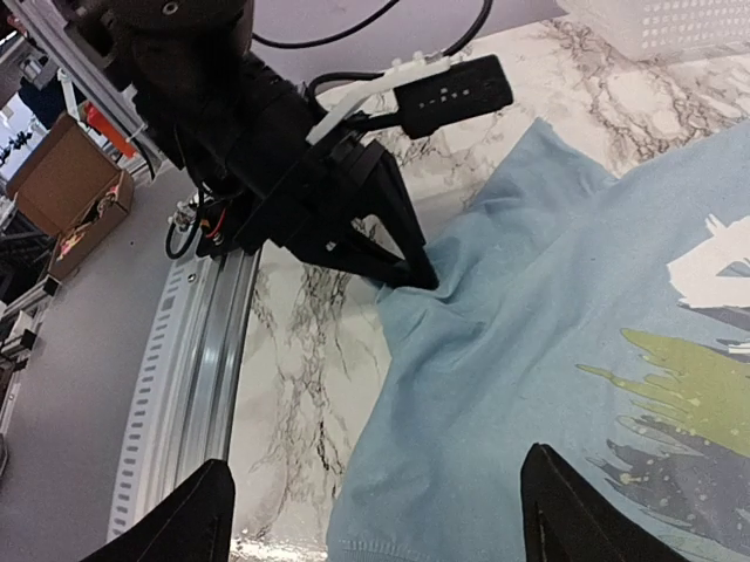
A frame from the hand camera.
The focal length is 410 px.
The gripper tips — how far from the fabric seen at [581, 328]? Give it in centimeters.
approximately 15 cm
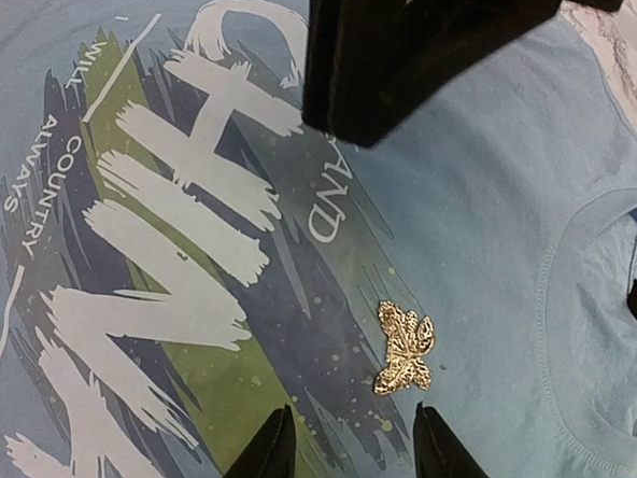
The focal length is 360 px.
The gripper tips — how far from the fabric seen at [204, 251]? Give it in centimeters.
approximately 11 cm
